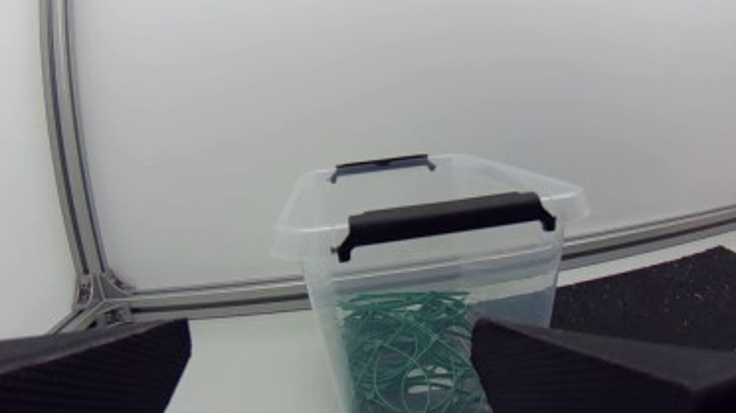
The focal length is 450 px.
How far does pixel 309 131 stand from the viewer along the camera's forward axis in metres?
0.60

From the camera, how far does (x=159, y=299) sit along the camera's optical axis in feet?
1.91

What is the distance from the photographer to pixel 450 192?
495mm

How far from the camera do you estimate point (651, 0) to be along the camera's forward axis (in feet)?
1.98

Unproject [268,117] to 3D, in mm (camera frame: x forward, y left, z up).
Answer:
(589, 134, 121)

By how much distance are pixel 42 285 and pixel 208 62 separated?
385 mm

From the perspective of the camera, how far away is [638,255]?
2.038ft

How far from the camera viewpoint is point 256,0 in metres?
0.56

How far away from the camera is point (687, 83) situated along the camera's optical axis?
0.64 meters

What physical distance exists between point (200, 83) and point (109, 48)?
159mm

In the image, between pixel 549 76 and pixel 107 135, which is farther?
pixel 549 76

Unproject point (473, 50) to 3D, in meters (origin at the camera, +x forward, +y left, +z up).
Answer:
(0.596, -0.152, 0.220)

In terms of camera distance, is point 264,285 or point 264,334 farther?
point 264,285

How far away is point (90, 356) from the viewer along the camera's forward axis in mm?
60

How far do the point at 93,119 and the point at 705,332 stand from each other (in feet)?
2.70

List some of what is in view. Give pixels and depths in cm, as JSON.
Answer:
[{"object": "aluminium frame posts", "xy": [68, 85], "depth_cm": 52.4}]

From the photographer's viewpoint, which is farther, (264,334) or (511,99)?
(511,99)

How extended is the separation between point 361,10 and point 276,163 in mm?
241
